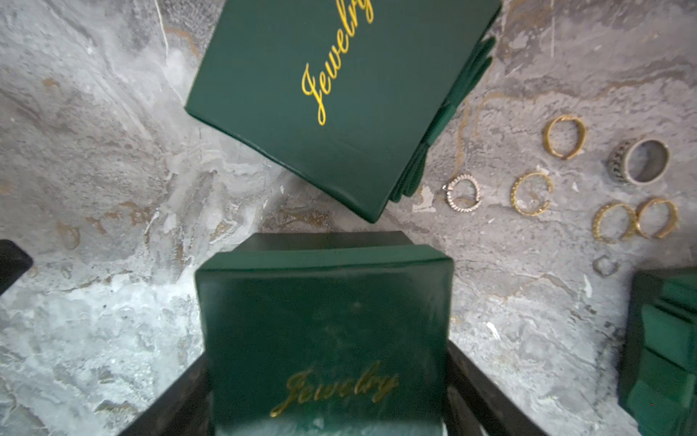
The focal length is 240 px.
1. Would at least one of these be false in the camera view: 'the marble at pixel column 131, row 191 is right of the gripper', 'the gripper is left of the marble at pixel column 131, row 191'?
Yes
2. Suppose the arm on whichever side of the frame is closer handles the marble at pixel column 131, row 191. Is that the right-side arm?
No
